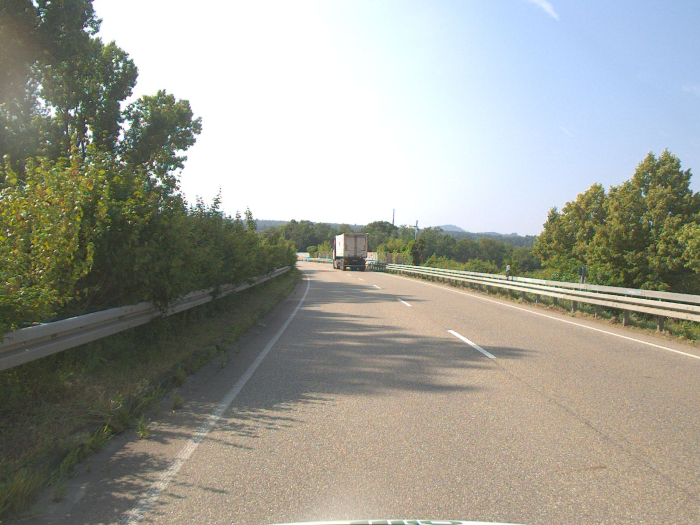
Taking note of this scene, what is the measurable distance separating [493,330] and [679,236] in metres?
21.8

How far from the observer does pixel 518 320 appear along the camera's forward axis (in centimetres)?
1814

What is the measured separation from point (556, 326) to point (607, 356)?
211 inches

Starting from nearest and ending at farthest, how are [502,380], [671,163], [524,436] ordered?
[524,436] → [502,380] → [671,163]

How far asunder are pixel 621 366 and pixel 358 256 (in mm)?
62828

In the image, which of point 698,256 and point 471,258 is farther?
point 471,258

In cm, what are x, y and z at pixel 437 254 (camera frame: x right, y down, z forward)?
(945, -81, 7579)

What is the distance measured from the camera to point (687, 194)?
42.4 m

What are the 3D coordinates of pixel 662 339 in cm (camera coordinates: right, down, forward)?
(634, 149, 1416)

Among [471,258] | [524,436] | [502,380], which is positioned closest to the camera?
[524,436]

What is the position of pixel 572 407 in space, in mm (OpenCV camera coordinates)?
(2335, 1442, 7343)

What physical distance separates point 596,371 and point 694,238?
22351 millimetres

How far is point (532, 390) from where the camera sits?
27.1 feet

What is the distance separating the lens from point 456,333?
14683mm

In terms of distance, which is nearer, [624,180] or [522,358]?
[522,358]

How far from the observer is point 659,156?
146ft

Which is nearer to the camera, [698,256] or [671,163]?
[698,256]

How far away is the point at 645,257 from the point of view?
41.7 metres

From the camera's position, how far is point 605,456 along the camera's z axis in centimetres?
559

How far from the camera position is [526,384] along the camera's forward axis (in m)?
8.69

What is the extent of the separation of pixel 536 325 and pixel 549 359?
5.86m

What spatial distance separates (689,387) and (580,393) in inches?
64.1

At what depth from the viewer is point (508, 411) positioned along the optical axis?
23.5 feet
